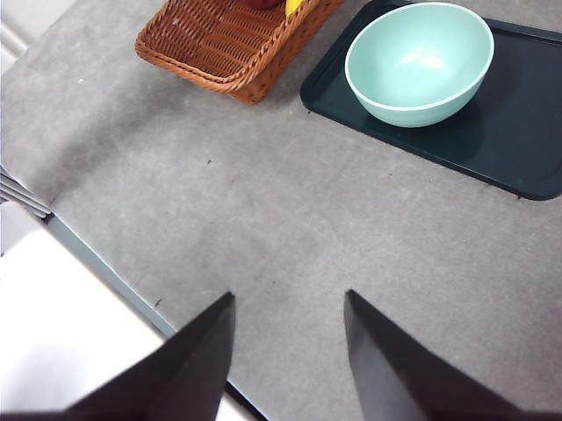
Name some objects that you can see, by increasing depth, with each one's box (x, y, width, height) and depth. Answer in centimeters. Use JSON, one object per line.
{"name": "black tray", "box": [300, 0, 262, 200], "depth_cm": 33.6}
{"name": "mint green bowl", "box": [345, 2, 149, 125], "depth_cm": 38.9}
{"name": "brown wicker basket", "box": [135, 0, 207, 103], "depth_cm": 49.4}

